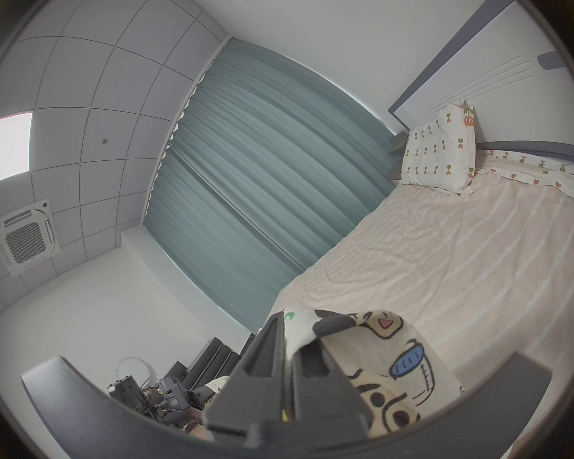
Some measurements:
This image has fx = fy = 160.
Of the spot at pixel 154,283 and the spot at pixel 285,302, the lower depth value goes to the spot at pixel 285,302.
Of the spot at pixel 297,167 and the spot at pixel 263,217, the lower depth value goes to the spot at pixel 297,167.
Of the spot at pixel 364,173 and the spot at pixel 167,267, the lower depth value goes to the spot at pixel 364,173.
